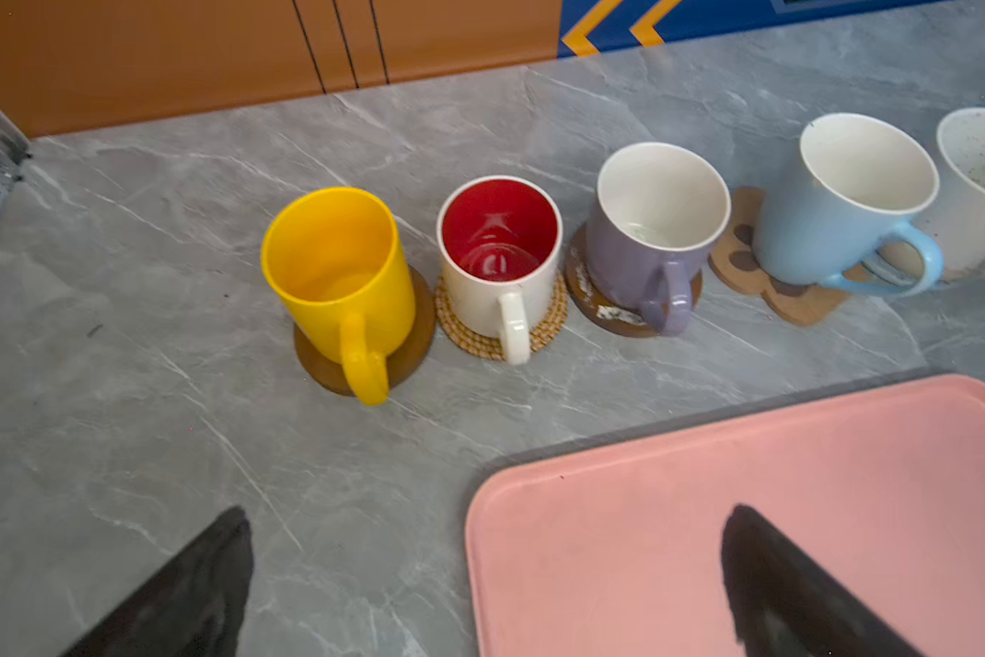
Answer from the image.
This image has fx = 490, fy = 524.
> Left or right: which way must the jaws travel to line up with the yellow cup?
left
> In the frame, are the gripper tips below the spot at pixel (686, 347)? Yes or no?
yes
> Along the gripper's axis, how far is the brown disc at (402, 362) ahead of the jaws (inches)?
8.9
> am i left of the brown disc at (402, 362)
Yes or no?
no
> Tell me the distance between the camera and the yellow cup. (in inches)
14.0
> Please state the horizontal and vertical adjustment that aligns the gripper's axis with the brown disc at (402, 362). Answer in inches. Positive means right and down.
(-2.4, 5.3)
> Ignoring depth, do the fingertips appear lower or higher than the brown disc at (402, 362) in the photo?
lower
